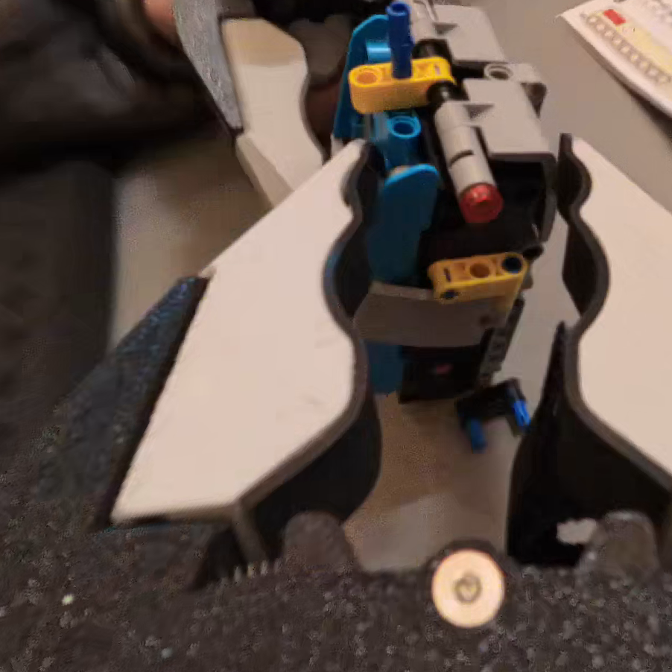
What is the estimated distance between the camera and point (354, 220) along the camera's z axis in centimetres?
10.3

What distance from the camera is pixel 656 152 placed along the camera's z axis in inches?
8.83

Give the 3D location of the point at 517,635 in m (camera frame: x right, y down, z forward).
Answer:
(0.015, 0.024, 0.053)

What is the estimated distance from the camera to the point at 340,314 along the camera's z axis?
8.9 cm

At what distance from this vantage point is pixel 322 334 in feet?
0.28

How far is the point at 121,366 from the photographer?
0.09 m

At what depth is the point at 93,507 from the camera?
7.4 cm

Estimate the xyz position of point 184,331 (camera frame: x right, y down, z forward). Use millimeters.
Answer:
(-20, -2, 91)

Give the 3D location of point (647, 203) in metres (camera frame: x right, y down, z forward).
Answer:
(0.055, -0.023, 0.096)

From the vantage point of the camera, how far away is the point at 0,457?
251 mm

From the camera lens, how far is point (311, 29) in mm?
209

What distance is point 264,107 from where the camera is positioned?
19.2cm
